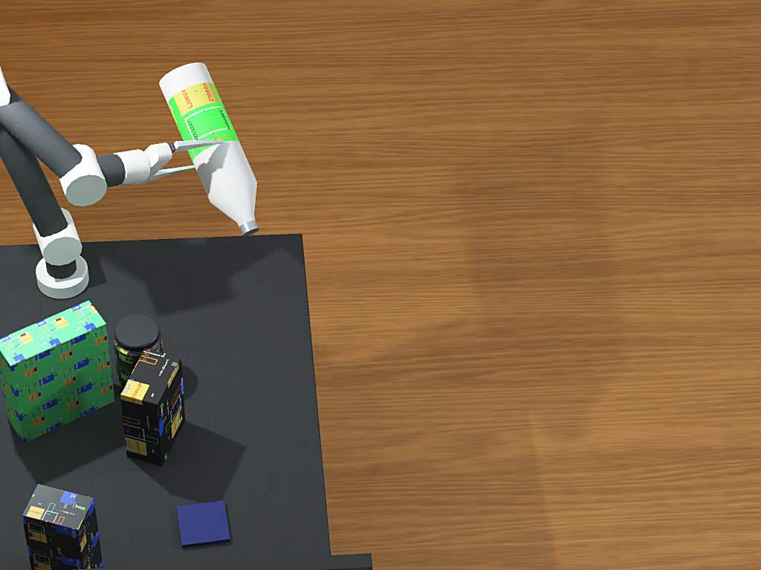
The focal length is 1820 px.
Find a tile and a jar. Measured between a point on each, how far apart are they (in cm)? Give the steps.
Tile: at (203, 524), depth ~ 290.2 cm
Jar: at (134, 343), depth ~ 300.9 cm
Offset across the image ~ 31.1 cm
Depth offset = 300.9 - 290.2 = 10.7 cm
Straight-line distance = sqrt(offset across the image**2 + depth offset**2) = sqrt(31.1**2 + 10.7**2) = 32.9 cm
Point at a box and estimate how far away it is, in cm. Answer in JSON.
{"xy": [56, 371], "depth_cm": 293.6}
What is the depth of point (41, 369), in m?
2.912
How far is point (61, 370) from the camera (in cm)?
294.2
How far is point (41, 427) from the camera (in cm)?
300.8
